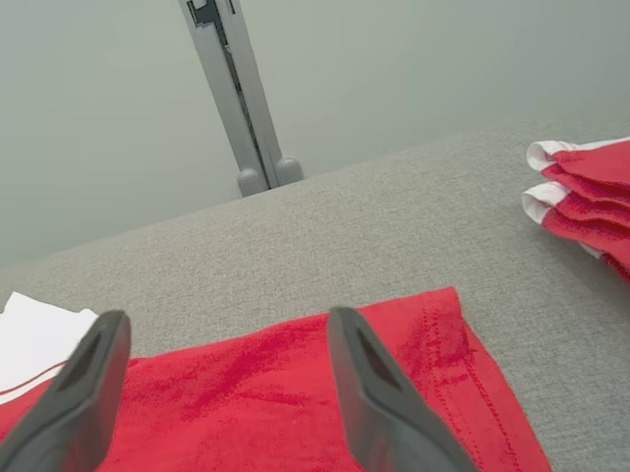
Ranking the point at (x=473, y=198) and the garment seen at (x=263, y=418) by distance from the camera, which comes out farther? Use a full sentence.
Looking at the point at (x=473, y=198) and the garment seen at (x=263, y=418), the one further back is the point at (x=473, y=198).
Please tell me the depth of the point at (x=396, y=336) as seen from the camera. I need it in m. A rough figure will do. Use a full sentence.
From where the picture was taken, the point at (x=396, y=336) is about 0.26 m away.
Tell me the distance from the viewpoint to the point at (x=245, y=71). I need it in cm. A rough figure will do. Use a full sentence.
The camera is separated from the point at (x=245, y=71) by 78 cm.
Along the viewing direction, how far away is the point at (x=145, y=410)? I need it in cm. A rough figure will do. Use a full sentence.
The point at (x=145, y=410) is at a depth of 26 cm.
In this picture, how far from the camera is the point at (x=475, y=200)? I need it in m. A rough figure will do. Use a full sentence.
The range from the camera to the point at (x=475, y=200) is 0.39 m.
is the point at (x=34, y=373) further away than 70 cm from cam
No.
